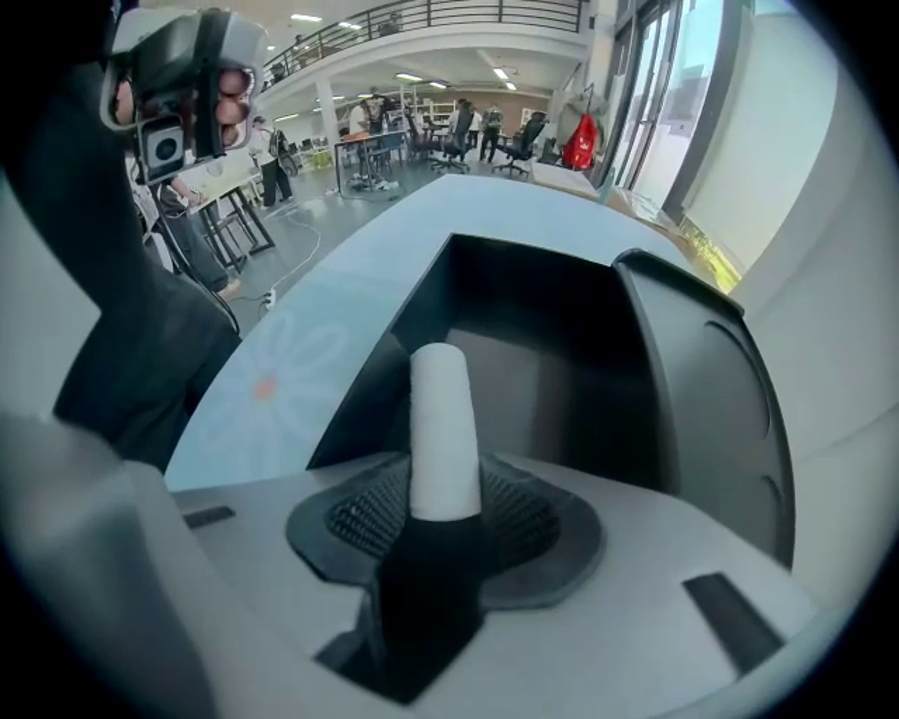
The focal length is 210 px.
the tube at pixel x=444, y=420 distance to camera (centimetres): 11
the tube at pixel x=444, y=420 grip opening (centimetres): 3
